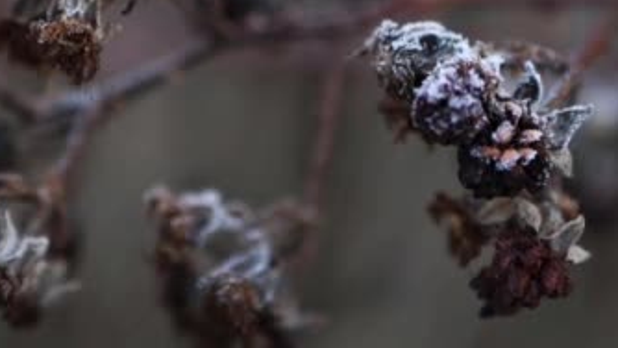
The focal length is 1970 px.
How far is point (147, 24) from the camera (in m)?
0.372
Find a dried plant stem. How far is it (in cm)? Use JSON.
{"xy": [113, 99], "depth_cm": 23.4}
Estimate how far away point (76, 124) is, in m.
0.232
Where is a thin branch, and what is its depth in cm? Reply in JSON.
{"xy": [324, 137], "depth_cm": 23.6}
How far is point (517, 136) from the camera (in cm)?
19.6
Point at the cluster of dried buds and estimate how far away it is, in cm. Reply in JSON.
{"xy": [491, 154], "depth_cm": 19.5}
